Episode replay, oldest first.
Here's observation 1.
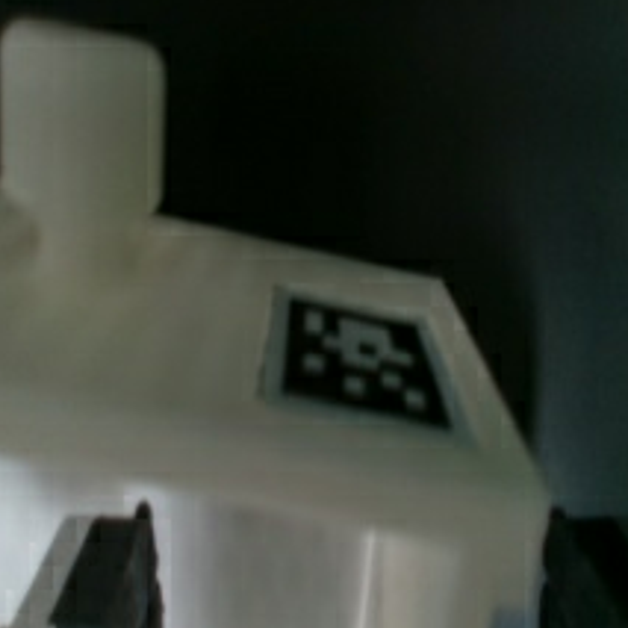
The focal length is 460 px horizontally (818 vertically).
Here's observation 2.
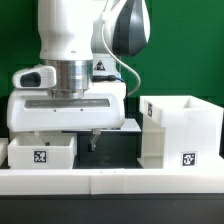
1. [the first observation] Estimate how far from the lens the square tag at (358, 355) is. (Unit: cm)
6.0 cm.
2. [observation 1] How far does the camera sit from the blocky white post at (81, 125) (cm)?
5.3 cm.
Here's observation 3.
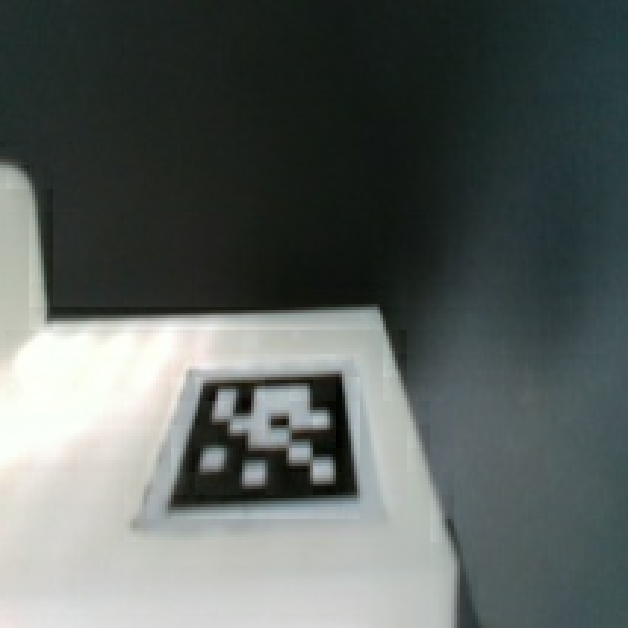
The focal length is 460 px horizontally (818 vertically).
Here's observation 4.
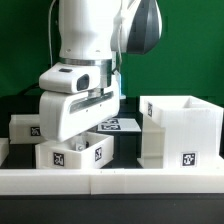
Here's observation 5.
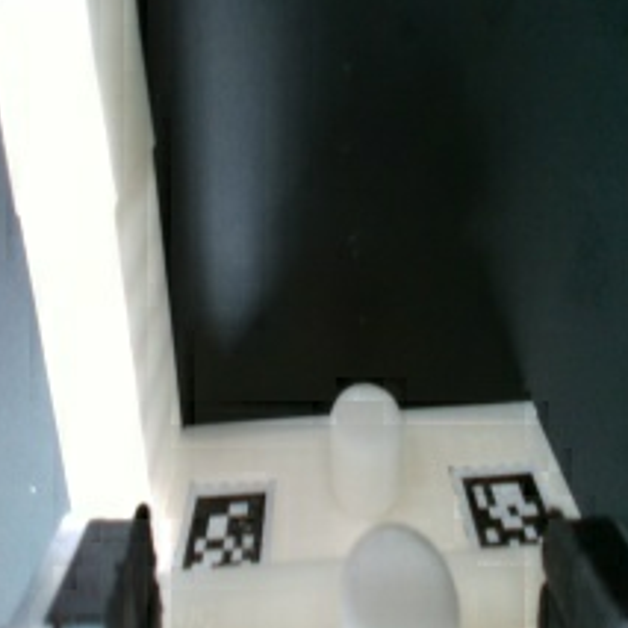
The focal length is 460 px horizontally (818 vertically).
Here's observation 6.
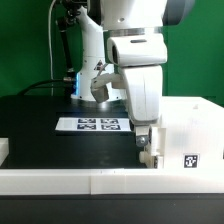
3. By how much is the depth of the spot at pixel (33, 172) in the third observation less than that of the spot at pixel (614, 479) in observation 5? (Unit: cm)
7.4 cm.
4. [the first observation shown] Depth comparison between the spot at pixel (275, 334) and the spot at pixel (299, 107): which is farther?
The spot at pixel (299, 107).
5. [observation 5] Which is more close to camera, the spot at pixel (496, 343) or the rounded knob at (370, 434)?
The rounded knob at (370, 434).
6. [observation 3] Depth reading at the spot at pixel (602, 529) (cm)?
10.3 cm.
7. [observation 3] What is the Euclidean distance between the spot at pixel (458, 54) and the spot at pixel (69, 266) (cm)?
7.6 cm.
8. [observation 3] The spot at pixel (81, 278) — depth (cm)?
8.9 cm.
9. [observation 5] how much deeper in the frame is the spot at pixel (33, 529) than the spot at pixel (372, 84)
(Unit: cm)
3.4 cm.
